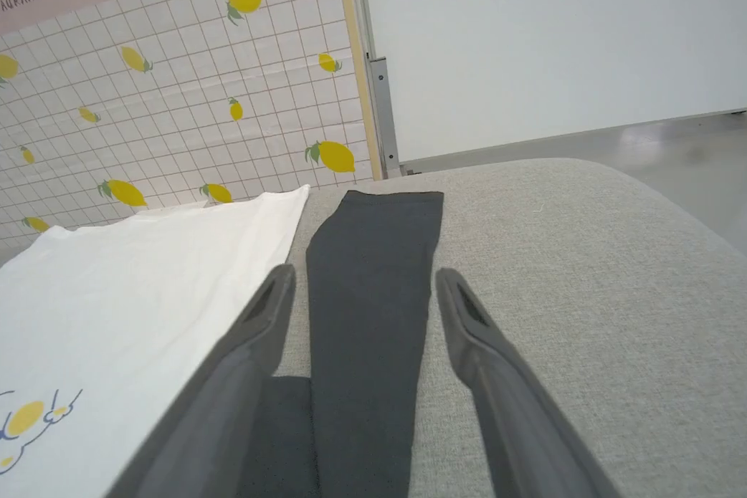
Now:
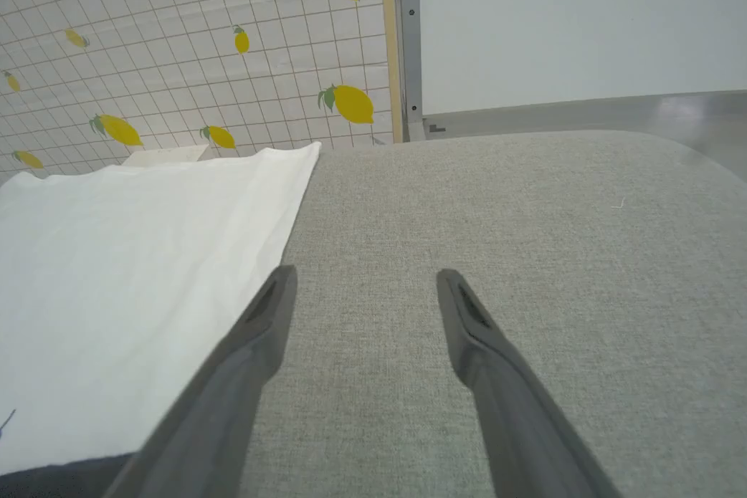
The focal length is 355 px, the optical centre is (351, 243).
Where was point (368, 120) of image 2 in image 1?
[351, 168]
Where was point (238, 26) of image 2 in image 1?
[232, 98]
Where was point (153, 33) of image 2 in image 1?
[158, 107]
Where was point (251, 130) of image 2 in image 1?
[247, 184]
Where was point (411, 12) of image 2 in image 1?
[381, 77]
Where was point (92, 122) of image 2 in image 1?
[100, 187]
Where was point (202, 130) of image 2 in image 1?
[201, 187]
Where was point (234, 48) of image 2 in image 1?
[230, 116]
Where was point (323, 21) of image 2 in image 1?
[305, 89]
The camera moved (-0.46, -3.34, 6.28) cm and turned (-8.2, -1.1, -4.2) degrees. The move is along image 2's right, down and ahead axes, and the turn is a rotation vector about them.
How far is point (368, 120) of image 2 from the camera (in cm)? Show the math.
Match in image 1: (351, 168)
Lens distortion: small
Corrected for the turn = (351, 168) rotated by (8.2, 1.1, 4.2) degrees = (366, 113)
Disparity in y = 113 - 120 = -7 px, too small to triangulate
Depth by eye ~ 72.3 cm
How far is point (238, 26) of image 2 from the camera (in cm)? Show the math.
Match in image 1: (232, 98)
Lens distortion: small
Corrected for the turn = (232, 98) rotated by (8.2, 1.1, 4.2) degrees = (245, 27)
Disparity in x = 245 - 238 = 7 px, too small to triangulate
Depth by eye ~ 62.8 cm
